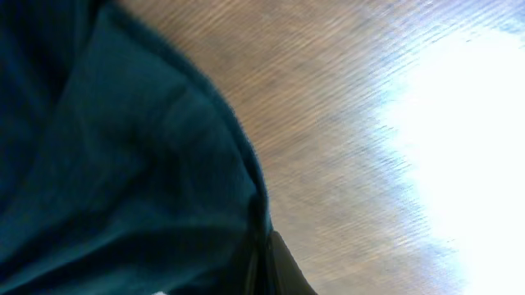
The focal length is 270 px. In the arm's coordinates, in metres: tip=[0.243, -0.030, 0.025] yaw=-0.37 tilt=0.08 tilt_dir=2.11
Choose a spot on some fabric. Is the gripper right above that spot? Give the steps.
Fabric: pixel (135, 216)
Spot straight below the gripper: (265, 191)
Error right in the picture ≈ -0.068 m
Error up in the picture ≈ -0.018 m
Picture right, in the arm's axes = (cos(yaw), sin(yaw)) = (cos(-0.37), sin(-0.37)) = (0.932, -0.362)
Picture up, in the arm's axes = (-sin(yaw), cos(yaw)) = (0.362, 0.932)
Move = error right × picture right + error up × picture up = -0.068 × (0.932, -0.362) + (-0.018) × (0.362, 0.932) = (-0.070, 0.008) m
New position = tip + move = (0.243, -0.030) + (-0.070, 0.008) = (0.173, -0.022) m
Length of the move = √((-0.070)² + 0.008²) = 0.070 m
Lined up (within 0.02 m)? 0.070 ≥ 0.02, so no
